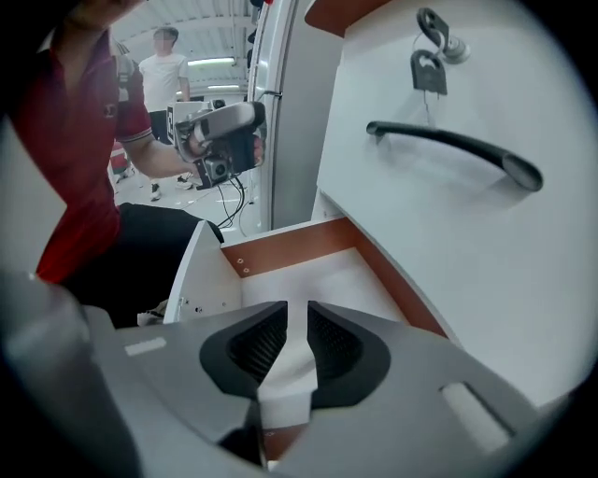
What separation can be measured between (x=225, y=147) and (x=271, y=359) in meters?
0.251

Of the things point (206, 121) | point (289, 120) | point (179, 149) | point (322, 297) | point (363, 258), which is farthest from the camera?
point (289, 120)

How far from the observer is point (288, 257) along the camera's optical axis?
266mm

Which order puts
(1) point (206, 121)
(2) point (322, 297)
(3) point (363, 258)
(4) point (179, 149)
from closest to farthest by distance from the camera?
(1) point (206, 121) → (4) point (179, 149) → (2) point (322, 297) → (3) point (363, 258)

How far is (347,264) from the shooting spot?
0.927 ft

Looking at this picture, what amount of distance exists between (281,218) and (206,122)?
22.15 inches

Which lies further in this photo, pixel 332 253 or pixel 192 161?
pixel 332 253

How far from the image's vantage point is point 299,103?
0.400m

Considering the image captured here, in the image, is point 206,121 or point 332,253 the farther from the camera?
point 332,253

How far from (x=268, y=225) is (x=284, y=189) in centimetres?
18.1

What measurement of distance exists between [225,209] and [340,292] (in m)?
1.076

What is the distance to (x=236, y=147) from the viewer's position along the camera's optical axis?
171 millimetres

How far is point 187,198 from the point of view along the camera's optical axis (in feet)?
3.584

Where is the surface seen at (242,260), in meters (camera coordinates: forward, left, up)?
(0.237, 0.101, -0.044)

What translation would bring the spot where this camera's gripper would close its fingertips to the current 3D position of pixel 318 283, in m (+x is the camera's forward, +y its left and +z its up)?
(0.152, -0.041, -0.038)

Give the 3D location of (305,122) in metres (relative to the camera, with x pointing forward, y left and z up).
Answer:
(0.451, -0.019, 0.422)

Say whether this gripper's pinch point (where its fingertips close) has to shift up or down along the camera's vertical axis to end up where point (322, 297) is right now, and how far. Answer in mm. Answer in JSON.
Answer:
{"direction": "down", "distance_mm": 58}

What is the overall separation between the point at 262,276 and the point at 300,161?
0.473 m

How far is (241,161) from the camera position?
0.188m

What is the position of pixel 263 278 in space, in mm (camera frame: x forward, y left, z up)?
(267, 70, -86)

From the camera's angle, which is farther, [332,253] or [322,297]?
[332,253]

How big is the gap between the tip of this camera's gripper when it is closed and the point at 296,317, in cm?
13.9

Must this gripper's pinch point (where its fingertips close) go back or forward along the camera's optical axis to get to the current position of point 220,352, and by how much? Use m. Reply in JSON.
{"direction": "back", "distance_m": 0.058}

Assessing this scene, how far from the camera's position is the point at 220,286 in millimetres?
181

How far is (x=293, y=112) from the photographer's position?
1.364 feet

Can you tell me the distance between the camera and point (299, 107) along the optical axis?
1.348 ft

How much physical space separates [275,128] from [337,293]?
1.793ft
